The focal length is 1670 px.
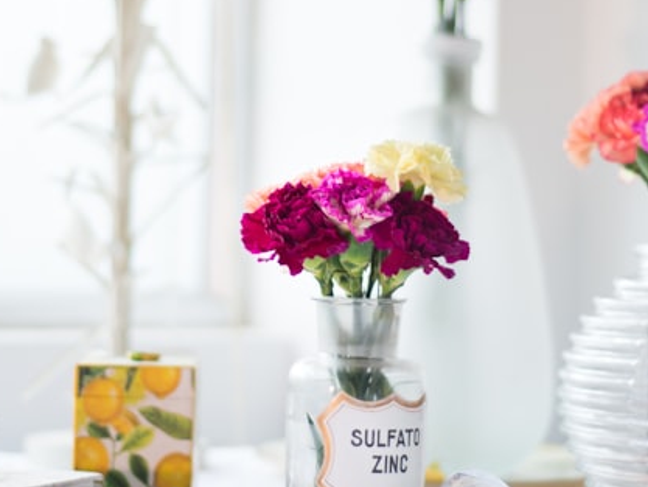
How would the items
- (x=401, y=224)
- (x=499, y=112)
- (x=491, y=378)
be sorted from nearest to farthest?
(x=401, y=224)
(x=491, y=378)
(x=499, y=112)

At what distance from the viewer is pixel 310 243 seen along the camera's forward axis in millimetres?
1066

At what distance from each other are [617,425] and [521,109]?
2.25 feet

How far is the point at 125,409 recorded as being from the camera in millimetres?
1316

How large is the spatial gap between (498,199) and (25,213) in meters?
0.79

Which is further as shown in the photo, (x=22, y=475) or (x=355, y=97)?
(x=355, y=97)

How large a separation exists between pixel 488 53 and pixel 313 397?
841mm

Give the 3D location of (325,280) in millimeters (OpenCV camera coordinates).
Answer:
(1, 24, 1108)

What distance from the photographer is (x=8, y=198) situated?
2.09m

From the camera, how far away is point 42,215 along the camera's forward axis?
83.1 inches

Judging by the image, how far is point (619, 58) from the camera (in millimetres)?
1847

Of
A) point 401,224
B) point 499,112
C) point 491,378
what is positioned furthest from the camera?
point 499,112

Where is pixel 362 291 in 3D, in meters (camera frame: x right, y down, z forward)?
(0.03, 0.03, 1.11)

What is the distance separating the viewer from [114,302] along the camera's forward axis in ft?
5.29

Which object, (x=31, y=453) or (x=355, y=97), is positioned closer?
(x=31, y=453)

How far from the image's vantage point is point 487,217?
152 centimetres

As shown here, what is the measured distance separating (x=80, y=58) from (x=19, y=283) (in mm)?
296

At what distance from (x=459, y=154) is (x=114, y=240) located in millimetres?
362

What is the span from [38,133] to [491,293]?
79 centimetres

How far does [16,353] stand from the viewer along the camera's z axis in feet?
6.34

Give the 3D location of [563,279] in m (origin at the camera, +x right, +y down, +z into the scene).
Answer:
(0.27, 0.04, 1.90)

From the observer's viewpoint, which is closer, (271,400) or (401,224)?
(401,224)

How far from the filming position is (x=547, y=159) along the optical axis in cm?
189
